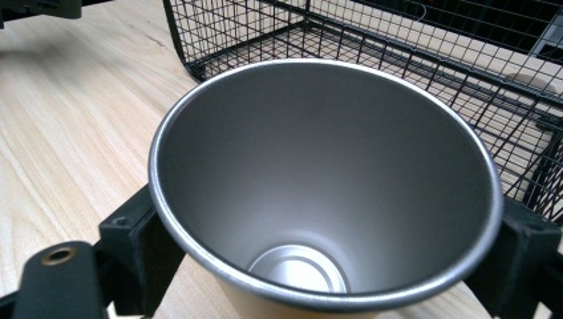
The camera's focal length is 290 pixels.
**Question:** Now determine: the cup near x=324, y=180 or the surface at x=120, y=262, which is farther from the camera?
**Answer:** cup near x=324, y=180

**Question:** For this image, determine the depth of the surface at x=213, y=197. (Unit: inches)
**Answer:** 3.7

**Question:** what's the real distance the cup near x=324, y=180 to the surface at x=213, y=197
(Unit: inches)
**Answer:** 1.8

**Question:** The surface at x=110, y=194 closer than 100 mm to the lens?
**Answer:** No.

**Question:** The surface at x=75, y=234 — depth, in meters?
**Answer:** 0.175

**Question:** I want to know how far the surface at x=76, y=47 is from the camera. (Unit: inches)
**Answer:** 13.7

